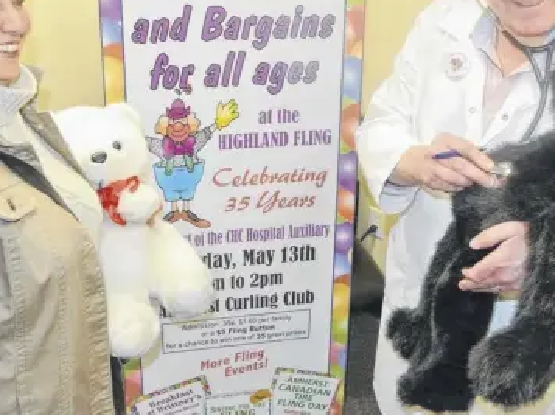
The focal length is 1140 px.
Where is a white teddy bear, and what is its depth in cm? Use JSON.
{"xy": [132, 230], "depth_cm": 190.5}
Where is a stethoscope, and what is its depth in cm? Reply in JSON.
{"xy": [540, 48], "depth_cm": 170.0}
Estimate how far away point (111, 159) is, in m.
1.845
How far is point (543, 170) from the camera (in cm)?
152.0
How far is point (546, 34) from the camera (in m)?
1.704
